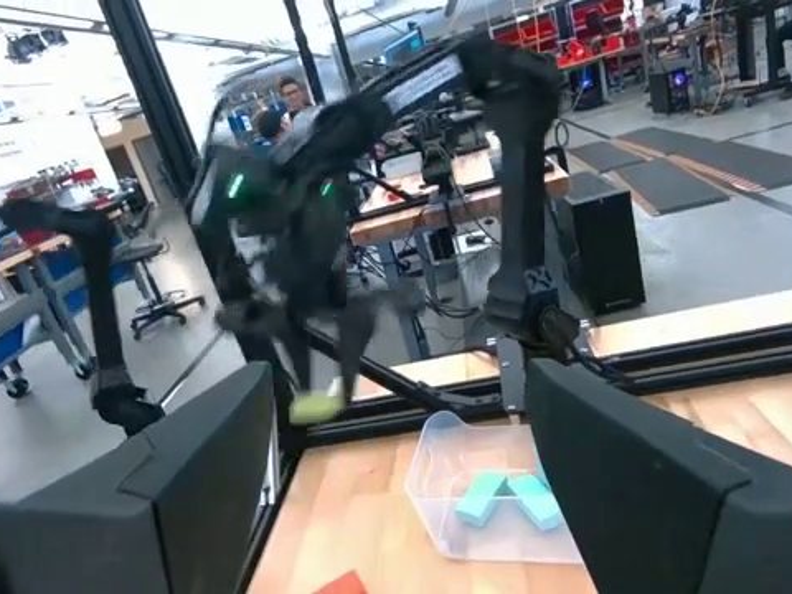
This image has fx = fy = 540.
Q: How long is a straight line from the fingertips to the block seen at (476, 509) in inches? Reply in plain English.
A: The block seen at (476, 509) is 16.5 inches away.
